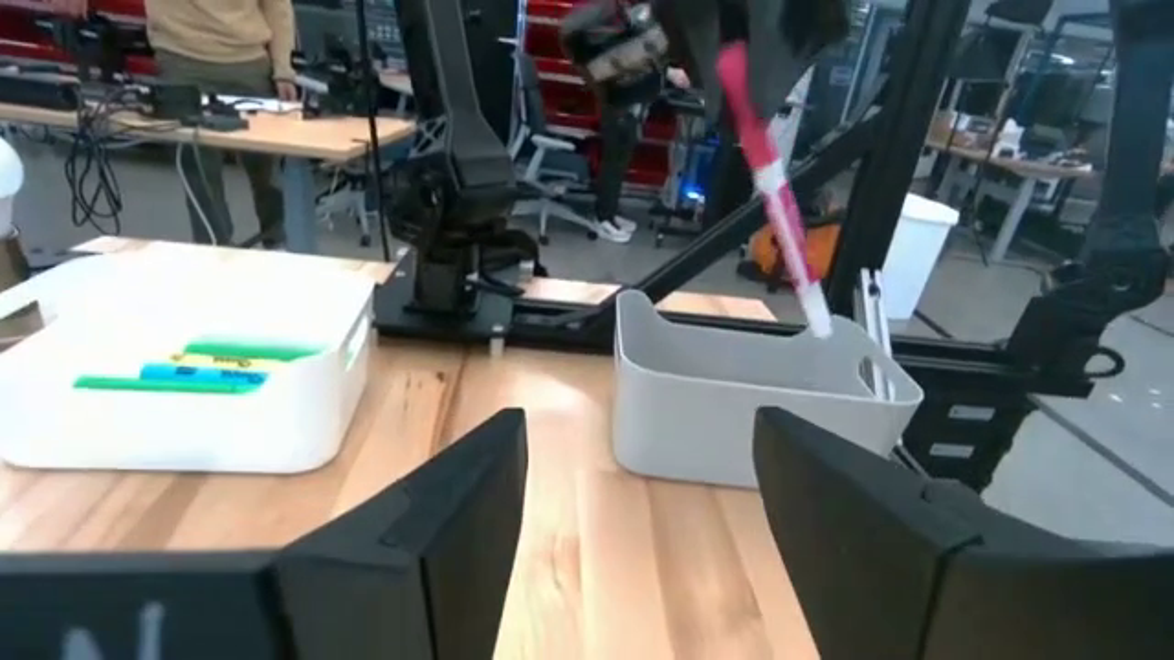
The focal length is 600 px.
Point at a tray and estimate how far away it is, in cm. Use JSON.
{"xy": [736, 413], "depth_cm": 36.3}
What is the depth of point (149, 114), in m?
1.615
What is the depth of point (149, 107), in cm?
162.0
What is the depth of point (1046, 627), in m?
0.047
